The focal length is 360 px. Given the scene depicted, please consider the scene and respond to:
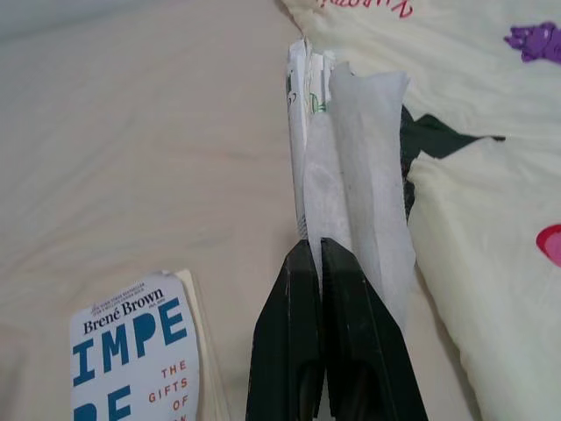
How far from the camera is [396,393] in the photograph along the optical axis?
0.060 metres

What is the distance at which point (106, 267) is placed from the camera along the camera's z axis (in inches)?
16.54

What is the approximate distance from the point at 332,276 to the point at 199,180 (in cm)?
41.3

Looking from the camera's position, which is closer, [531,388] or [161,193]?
[531,388]

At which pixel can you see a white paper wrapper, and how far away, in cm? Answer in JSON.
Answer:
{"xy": [351, 167], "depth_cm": 12.7}

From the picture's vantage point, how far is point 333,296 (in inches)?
3.14

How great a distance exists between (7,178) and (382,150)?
0.592 metres

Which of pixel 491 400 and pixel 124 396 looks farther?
pixel 124 396

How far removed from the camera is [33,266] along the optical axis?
0.437 metres

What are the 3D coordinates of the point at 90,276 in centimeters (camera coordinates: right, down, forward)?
(-22.5, 8.1, 41.7)

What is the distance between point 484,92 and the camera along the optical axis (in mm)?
427

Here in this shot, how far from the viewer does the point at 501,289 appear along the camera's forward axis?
302mm

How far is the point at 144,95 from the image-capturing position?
0.592m

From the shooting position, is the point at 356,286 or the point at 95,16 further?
the point at 95,16

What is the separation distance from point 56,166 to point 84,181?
6.5 centimetres

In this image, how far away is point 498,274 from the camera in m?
0.309

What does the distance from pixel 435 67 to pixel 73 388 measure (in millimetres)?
553

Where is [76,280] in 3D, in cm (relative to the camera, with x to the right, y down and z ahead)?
(-24.2, 8.5, 41.7)
